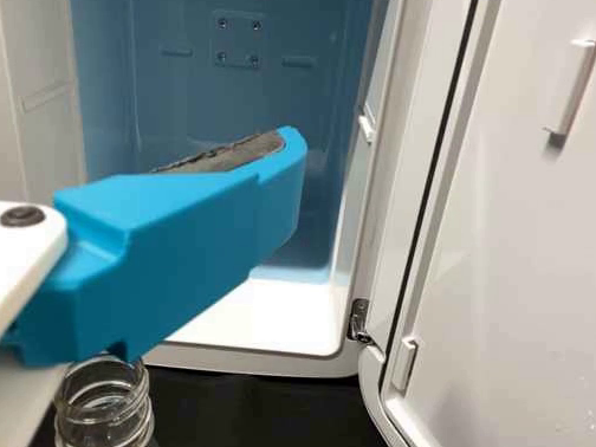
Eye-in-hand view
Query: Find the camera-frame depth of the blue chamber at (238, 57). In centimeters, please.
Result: ~46.0 centimeters
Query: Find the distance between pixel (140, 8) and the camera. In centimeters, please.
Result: ~42.8 centimeters
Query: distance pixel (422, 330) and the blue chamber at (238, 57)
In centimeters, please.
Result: ~29.5 centimeters
